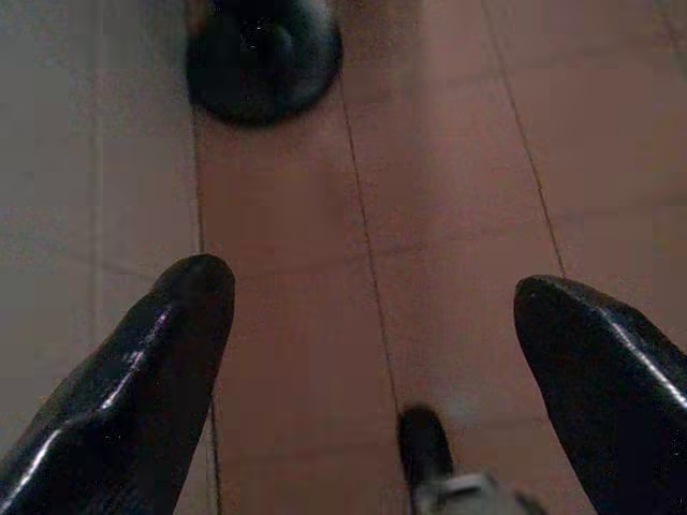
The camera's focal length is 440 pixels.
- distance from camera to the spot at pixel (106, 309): 46.8 cm
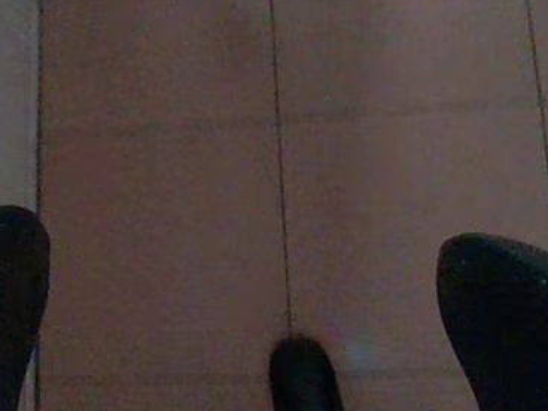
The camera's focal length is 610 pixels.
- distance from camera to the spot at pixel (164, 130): 69.4 cm
